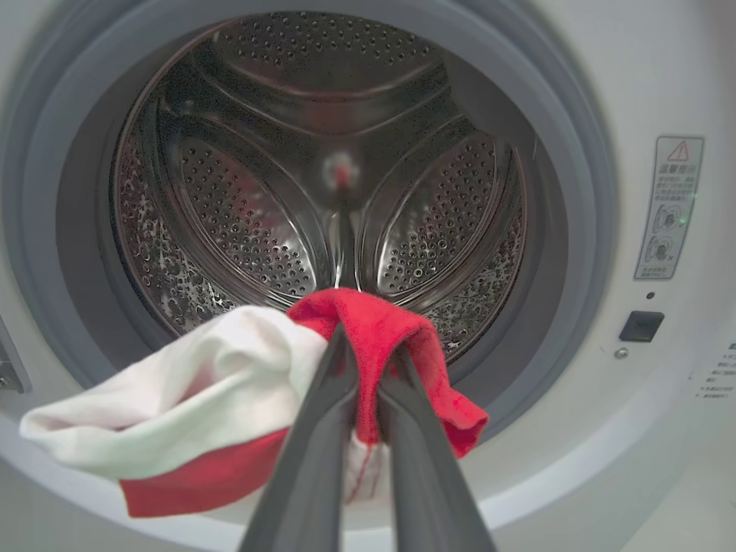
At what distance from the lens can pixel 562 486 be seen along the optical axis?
10.37 inches

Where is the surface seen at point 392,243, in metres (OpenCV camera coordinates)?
(0.038, -0.048, 0.577)

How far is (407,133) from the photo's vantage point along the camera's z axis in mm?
475

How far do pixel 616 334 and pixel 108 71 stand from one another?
304 mm

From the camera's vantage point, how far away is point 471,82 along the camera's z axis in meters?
0.200

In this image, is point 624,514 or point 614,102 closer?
point 614,102

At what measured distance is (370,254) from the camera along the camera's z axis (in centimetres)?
57.7

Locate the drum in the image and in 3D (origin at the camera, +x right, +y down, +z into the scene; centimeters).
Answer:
(250,221), at (-17.0, -7.7, 54.6)

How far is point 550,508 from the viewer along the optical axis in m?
0.277

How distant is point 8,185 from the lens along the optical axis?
179 millimetres

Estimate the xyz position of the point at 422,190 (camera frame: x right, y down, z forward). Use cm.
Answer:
(7.7, -11.9, 53.2)

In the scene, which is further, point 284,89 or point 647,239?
point 284,89

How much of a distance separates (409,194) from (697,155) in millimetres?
381

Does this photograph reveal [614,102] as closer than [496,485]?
Yes

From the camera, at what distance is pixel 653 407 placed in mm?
232

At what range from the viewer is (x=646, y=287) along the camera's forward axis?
20.4cm

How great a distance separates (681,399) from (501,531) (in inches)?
6.94

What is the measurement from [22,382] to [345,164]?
1.273ft
